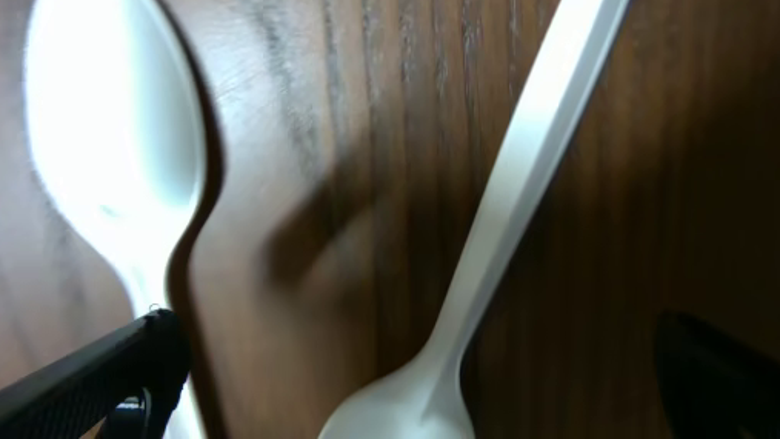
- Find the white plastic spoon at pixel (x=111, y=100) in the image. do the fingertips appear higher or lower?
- Lower.
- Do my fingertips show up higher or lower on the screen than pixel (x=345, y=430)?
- Higher.
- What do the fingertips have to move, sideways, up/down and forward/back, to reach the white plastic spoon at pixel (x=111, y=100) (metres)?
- Left 0.06 m, up 0.04 m and forward 0.03 m.
